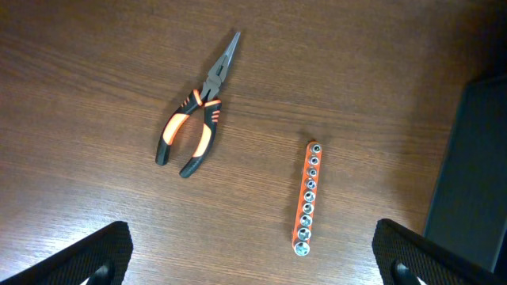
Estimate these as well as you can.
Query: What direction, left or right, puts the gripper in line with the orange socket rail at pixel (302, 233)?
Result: right
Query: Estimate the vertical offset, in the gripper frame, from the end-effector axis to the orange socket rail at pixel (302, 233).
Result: down: 13.5 centimeters
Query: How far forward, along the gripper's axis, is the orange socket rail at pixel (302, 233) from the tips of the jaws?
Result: 13.3 centimeters
